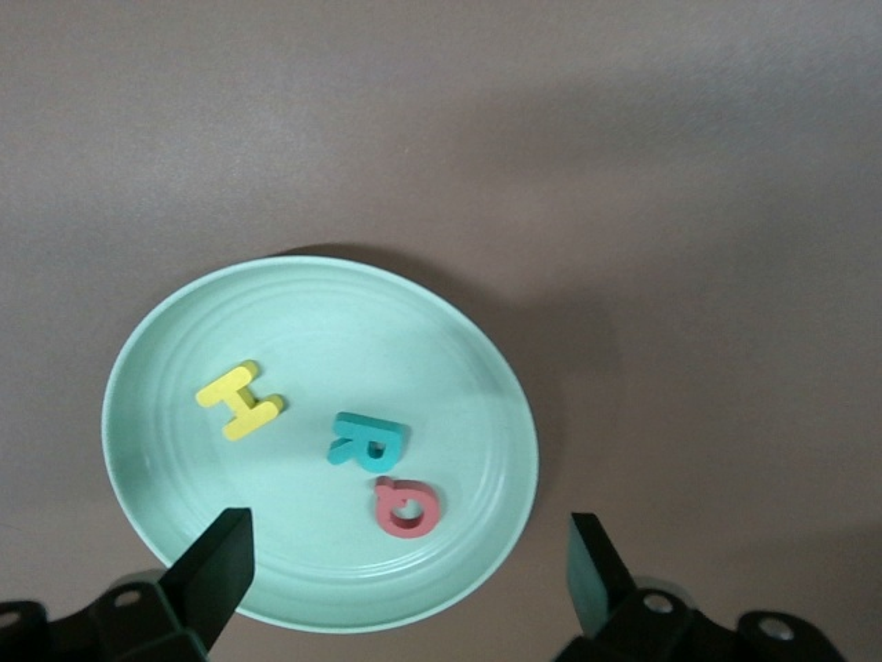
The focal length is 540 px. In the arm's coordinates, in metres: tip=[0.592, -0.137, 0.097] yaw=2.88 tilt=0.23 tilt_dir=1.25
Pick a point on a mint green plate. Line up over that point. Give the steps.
Mint green plate: pixel (345, 337)
Going straight down, the gripper lands at: (425, 403)
Offset right in the picture ≈ -0.037 m
Offset up in the picture ≈ 0.034 m
Picture right, in the arm's axes = (cos(yaw), sin(yaw)) = (cos(2.88), sin(2.88)) = (-0.966, 0.259)
Picture up, in the arm's axes = (-sin(yaw), cos(yaw)) = (-0.259, -0.966)
Move = offset right × picture right + offset up × picture up = -0.037 × (-0.966, 0.259) + 0.034 × (-0.259, -0.966) = (0.027, -0.042) m
Goal = tip + move = (0.592, -0.137) + (0.027, -0.042) = (0.619, -0.179) m
Length of the move = √(0.027² + (-0.042)²) = 0.050 m
Lined up already (within 0.02 m)? 0.050 ≥ 0.02, so no
